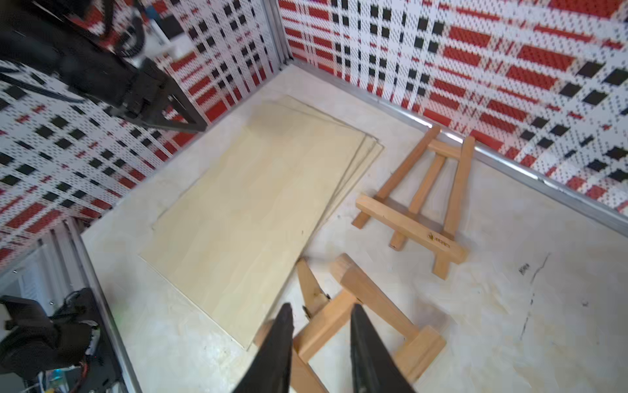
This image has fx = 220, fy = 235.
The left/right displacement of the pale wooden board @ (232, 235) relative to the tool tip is seven inches to the left.
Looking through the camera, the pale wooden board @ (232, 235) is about eighteen inches away.
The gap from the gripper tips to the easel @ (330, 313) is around four inches.
